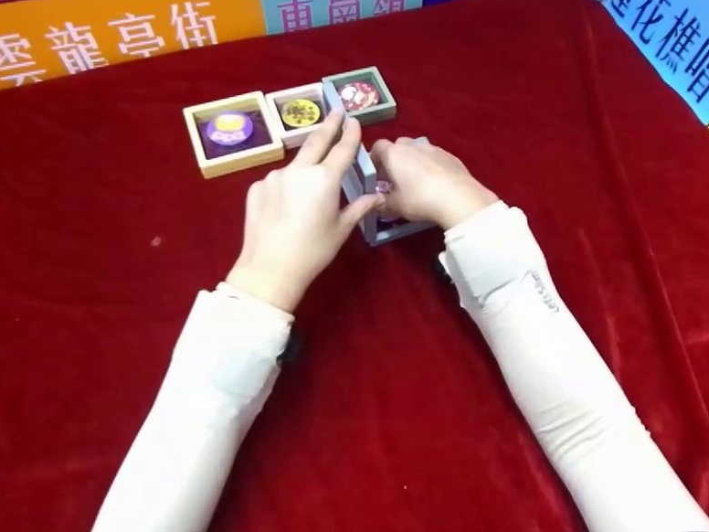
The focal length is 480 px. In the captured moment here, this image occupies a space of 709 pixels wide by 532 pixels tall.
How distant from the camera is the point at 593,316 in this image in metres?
0.448

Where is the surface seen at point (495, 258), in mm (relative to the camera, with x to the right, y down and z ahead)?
(109, -6, 366)

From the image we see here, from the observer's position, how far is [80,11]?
57.3cm

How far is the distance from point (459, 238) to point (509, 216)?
0.145 ft

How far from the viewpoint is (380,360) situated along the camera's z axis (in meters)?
0.424

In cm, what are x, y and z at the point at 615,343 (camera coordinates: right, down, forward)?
(24.3, 7.2, 43.4)

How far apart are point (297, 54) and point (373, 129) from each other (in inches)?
6.29

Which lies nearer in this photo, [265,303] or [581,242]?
[265,303]

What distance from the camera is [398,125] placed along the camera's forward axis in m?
0.564

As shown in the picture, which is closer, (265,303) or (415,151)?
(265,303)

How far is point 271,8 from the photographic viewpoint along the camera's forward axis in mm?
627

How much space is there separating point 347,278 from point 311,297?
0.131 ft

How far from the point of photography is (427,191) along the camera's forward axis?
0.395 m

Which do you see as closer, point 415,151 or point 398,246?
point 415,151

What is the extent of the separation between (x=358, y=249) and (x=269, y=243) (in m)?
0.151

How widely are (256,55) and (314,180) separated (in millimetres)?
365

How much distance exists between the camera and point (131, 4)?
0.580 meters

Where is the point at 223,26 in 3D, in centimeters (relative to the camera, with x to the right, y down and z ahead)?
(-16.8, -30.7, 63.3)

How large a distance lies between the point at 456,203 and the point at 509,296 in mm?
84

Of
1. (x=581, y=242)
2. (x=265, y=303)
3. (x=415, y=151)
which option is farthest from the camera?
(x=581, y=242)

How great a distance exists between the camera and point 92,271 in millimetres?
472

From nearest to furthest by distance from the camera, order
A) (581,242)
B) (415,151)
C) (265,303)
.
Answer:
(265,303) < (415,151) < (581,242)

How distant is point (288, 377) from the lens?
41.5 cm
